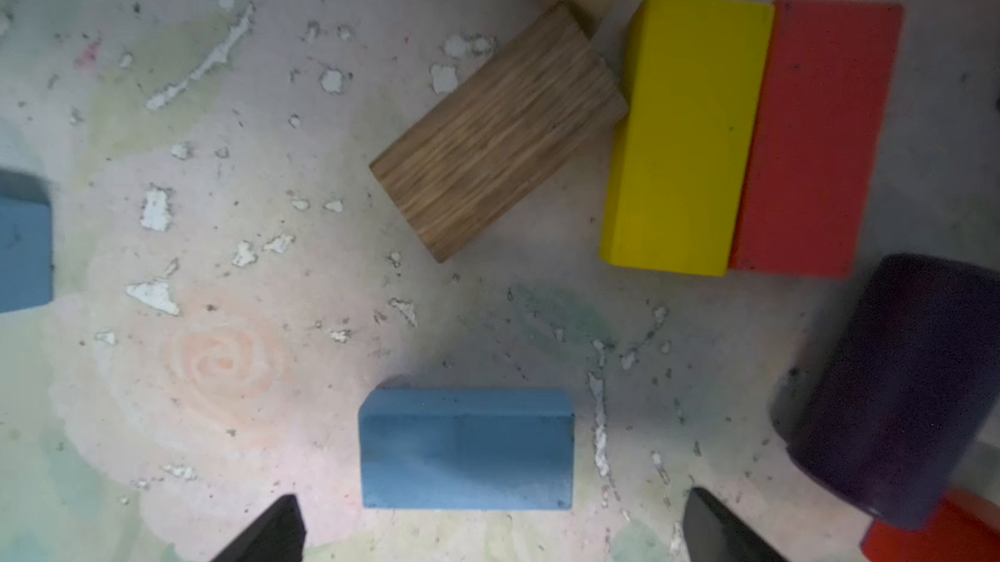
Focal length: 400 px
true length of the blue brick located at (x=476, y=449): 5.9 centimetres
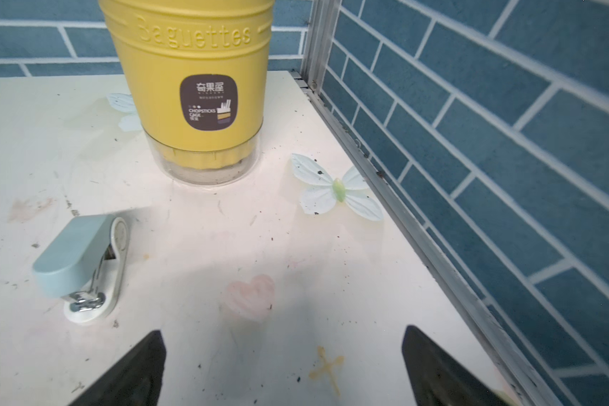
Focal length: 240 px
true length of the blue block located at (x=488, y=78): 11.8 centimetres
